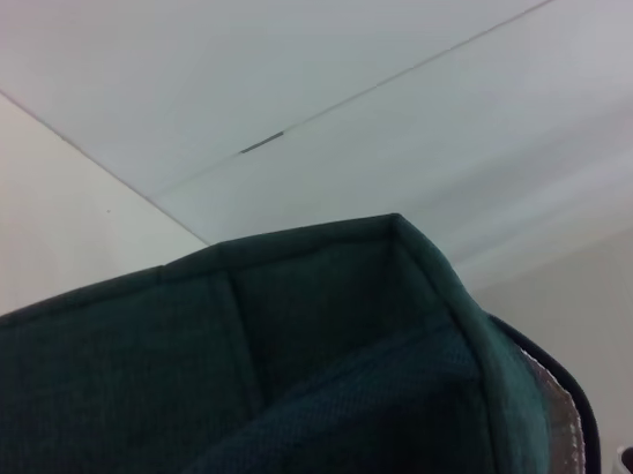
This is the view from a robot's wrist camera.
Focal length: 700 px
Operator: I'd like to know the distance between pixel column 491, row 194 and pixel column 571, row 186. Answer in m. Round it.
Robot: 0.20 metres
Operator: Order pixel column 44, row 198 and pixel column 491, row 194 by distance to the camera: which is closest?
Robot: pixel column 44, row 198
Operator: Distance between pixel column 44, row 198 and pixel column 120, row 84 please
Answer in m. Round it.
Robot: 0.10 metres
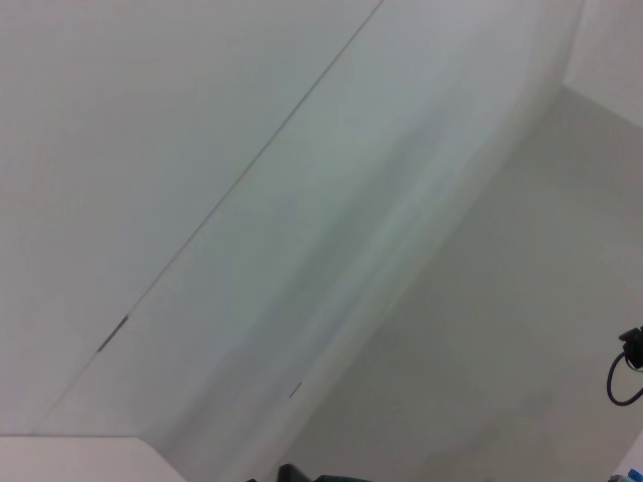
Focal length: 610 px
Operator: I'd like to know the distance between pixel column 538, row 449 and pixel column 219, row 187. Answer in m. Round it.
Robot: 1.40 metres
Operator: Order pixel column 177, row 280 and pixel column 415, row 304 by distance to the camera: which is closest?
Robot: pixel column 177, row 280
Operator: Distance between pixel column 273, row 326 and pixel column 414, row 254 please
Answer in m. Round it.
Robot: 0.62 metres
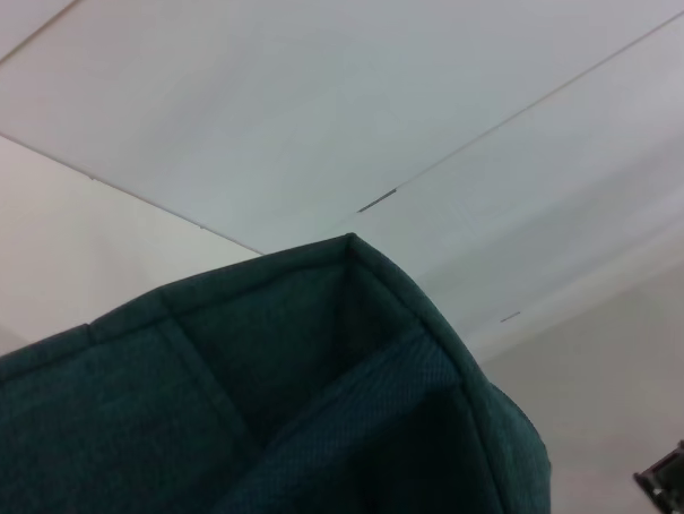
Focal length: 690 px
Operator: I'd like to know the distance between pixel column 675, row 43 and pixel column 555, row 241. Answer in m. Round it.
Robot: 0.43 metres
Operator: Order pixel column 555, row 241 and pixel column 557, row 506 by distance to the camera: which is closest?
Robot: pixel column 555, row 241
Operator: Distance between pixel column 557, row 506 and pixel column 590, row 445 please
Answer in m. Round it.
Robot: 0.17 metres
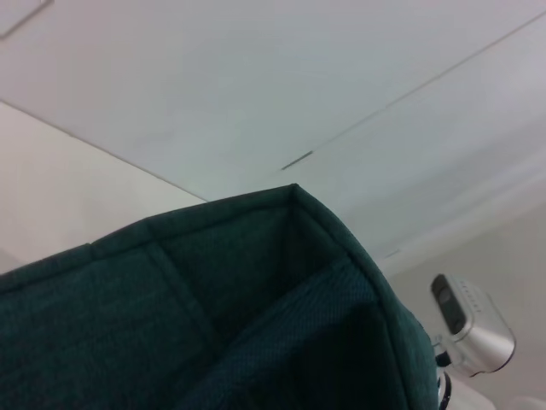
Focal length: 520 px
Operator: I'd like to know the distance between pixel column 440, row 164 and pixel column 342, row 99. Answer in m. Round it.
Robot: 0.38 metres
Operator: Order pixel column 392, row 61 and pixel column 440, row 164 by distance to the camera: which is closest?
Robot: pixel column 392, row 61
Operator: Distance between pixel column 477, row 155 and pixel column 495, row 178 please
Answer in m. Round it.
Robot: 0.21 metres
